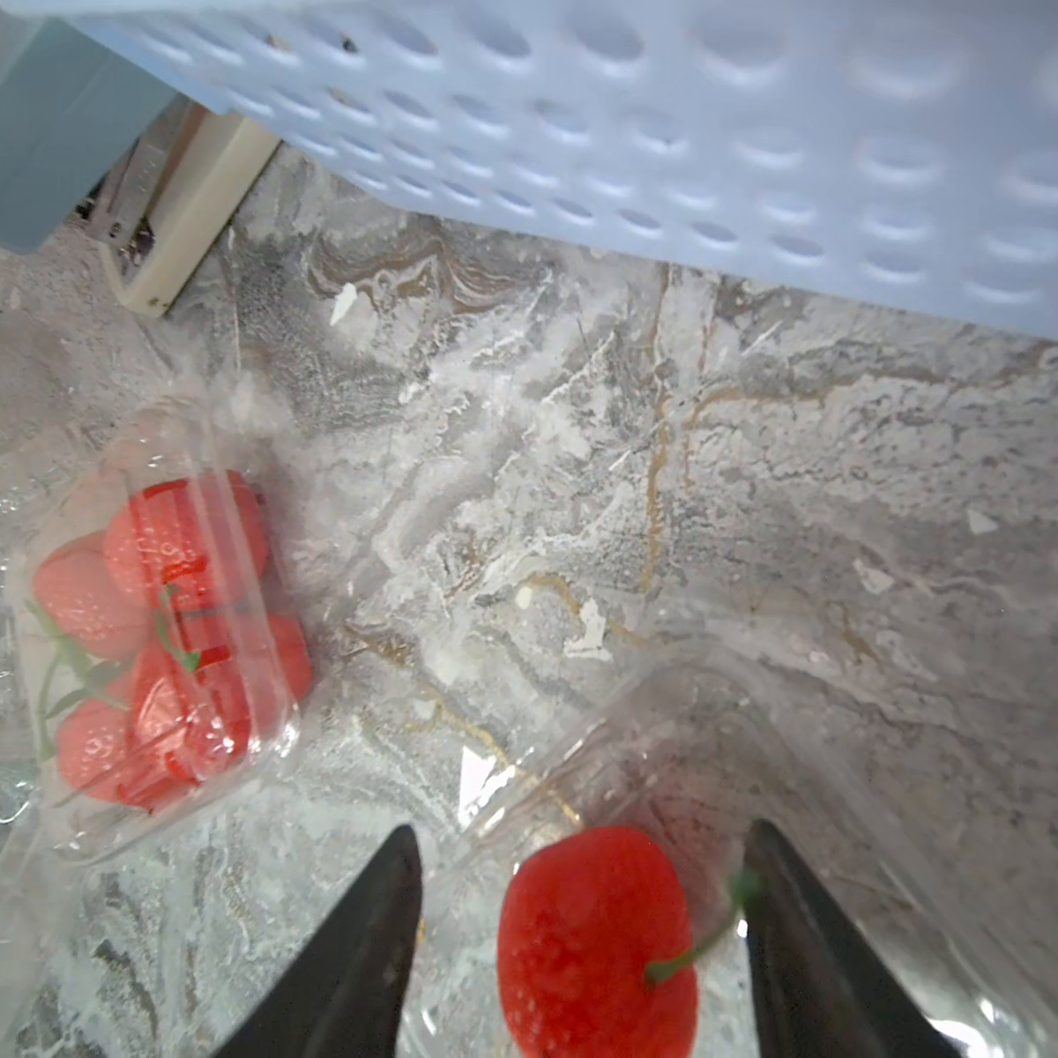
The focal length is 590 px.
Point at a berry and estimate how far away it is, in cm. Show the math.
Location: (595, 916)
Edge pixels: (498, 942), (692, 942)
Apparent span = 692 - 498 = 194 px
Physical span: about 3.6 cm
Depth = focal length * physical span / apparent span = 590 * 3.6 / 194 = 10.9 cm
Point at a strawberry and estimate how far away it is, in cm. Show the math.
Location: (160, 560)
Edge pixels: (173, 481), (197, 609)
Apparent span = sqrt((197 - 173)^2 + (609 - 481)^2) = 130 px
Physical span: about 3.3 cm
Depth = focal length * physical span / apparent span = 590 * 3.3 / 130 = 15.0 cm
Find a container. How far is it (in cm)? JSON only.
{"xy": [689, 758], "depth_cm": 12.6}
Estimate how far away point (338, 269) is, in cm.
18.0
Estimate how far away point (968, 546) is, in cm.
10.6
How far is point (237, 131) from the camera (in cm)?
18.5
